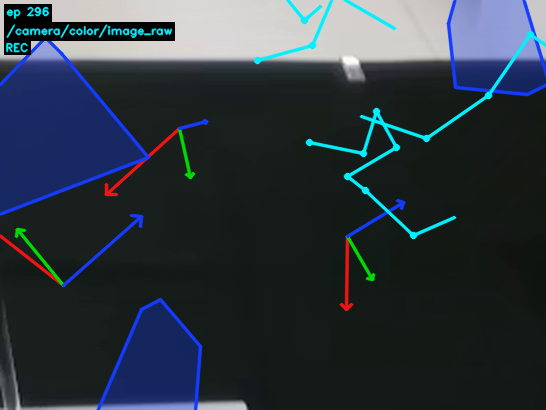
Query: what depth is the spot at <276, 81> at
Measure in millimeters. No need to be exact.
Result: Around 1155 mm
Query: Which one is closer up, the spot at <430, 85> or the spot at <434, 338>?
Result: The spot at <434, 338>
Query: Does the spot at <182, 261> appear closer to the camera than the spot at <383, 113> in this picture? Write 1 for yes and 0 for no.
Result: 1
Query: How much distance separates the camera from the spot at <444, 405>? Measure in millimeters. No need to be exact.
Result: Around 802 mm
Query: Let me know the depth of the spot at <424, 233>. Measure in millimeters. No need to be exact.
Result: Around 965 mm
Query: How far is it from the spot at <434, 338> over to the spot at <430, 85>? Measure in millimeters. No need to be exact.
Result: Around 382 mm
